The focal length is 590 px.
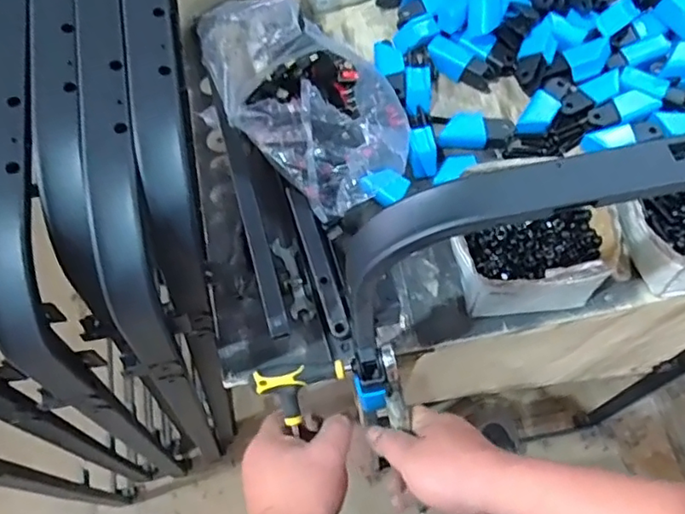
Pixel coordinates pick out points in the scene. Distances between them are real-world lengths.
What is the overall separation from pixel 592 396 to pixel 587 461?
0.14 metres

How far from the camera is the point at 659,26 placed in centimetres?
74.2

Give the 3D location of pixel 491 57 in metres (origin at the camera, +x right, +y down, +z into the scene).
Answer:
(0.184, -0.247, 0.738)

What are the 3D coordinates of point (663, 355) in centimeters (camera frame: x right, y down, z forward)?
(61.6, 18.8, 113.6)

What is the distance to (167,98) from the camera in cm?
38.8

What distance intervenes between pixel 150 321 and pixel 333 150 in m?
0.32

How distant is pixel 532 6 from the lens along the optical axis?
0.74 metres

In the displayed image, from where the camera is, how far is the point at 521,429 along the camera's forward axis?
1.29m

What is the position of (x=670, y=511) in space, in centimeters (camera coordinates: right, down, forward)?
(18.4, 14.3, 33.1)

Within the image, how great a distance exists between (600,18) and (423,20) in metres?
0.21

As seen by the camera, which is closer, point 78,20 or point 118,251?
point 118,251

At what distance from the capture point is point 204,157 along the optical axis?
0.72 m

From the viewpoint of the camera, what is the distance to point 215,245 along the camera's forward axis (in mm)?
678

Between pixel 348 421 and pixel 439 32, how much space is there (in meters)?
0.50

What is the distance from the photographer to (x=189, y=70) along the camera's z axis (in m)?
0.78

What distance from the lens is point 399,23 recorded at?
30.61 inches

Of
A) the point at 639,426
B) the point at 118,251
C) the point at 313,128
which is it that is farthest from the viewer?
the point at 639,426

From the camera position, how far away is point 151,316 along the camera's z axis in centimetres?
40.2

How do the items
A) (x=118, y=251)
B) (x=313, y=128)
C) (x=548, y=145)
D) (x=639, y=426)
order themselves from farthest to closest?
(x=639, y=426) > (x=548, y=145) > (x=313, y=128) > (x=118, y=251)

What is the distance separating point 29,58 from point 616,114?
607 mm

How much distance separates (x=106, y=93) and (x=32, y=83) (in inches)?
2.09

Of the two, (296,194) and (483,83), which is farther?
(483,83)

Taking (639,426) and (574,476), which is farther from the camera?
(639,426)
